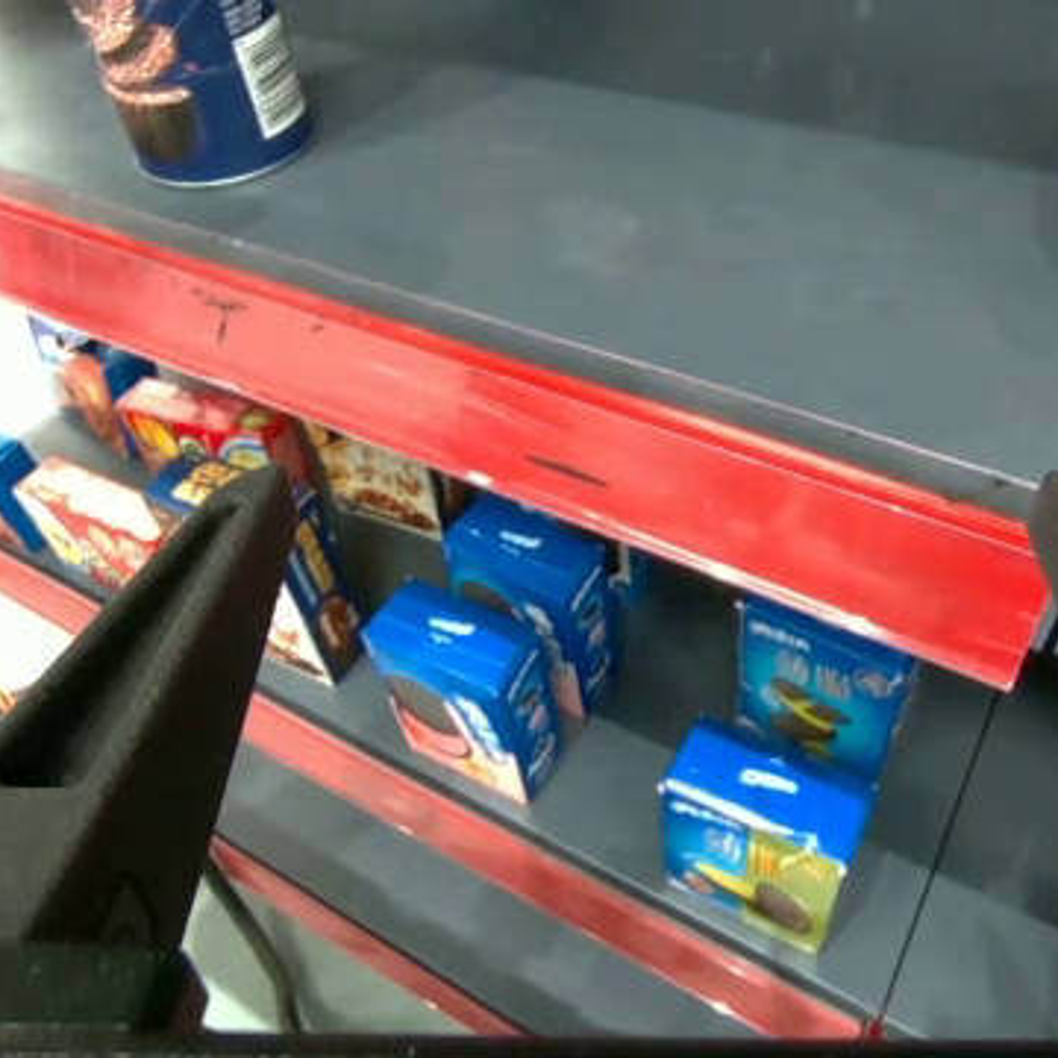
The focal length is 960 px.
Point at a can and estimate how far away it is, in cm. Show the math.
Location: (189, 54)
Endpoints: (110, 92), (301, 92)
Size in the image = 301 - 110 = 191 px
Actual size ≈ 6.4 cm
Depth = focal length * actual size / size in the image = 960 * 6.4 / 191 = 32.2 cm
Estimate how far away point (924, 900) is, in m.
0.581
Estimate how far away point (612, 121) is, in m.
0.361
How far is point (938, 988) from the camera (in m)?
0.550
